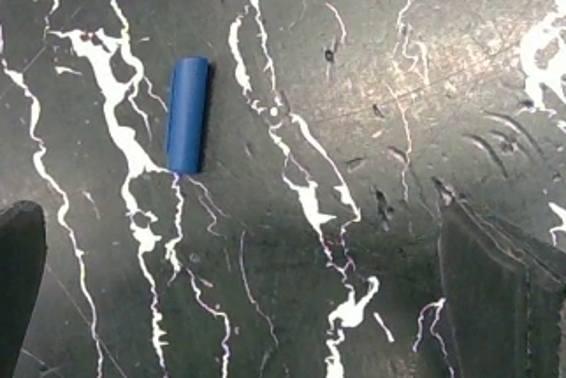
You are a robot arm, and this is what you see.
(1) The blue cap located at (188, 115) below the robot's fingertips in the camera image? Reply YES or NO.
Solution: NO
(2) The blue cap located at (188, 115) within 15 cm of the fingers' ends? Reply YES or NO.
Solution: YES
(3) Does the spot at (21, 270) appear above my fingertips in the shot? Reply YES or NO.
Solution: NO
